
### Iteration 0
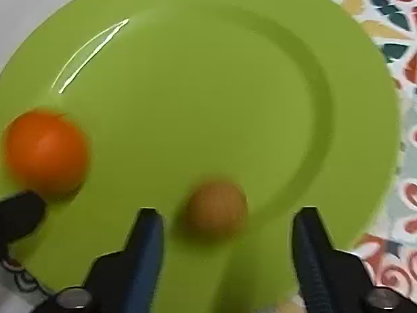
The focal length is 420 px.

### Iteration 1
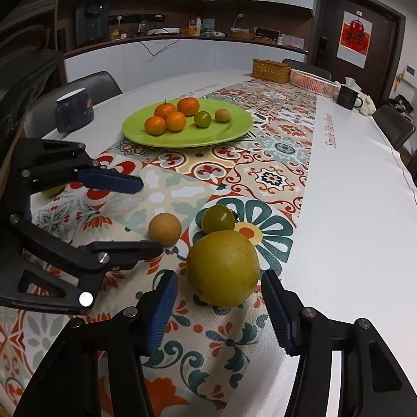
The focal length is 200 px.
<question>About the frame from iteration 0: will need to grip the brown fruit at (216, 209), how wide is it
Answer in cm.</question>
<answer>I'd say 2.5 centimetres.</answer>
